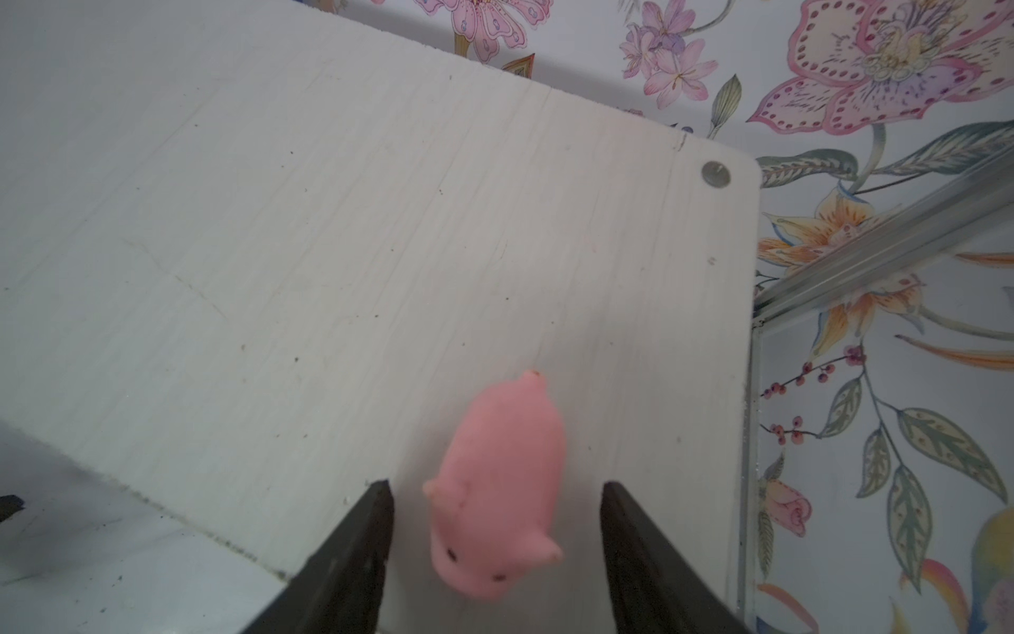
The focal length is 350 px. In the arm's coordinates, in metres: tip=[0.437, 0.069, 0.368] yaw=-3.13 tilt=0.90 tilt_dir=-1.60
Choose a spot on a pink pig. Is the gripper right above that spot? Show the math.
Pink pig: at (502, 482)
Going straight down, the gripper lands at: (490, 501)
Offset right in the picture ≈ 0.001 m
Offset up in the picture ≈ 0.005 m
Picture right, in the arm's axes = (cos(yaw), sin(yaw)) = (cos(-3.13), sin(-3.13)) = (-1.000, -0.012)
Picture up, in the arm's axes = (-sin(yaw), cos(yaw)) = (0.012, -1.000)
Move = offset right * picture right + offset up * picture up = 0.001 * (-1.000, -0.012) + 0.005 * (0.012, -1.000) = (-0.001, -0.005) m
Goal = tip + move = (0.437, 0.069) + (-0.001, -0.005) = (0.436, 0.064) m
Distance to move = sqrt((-0.001)^2 + (-0.005)^2) = 0.005 m
Lined up (within 0.02 m)? 0.005 < 0.02, so yes
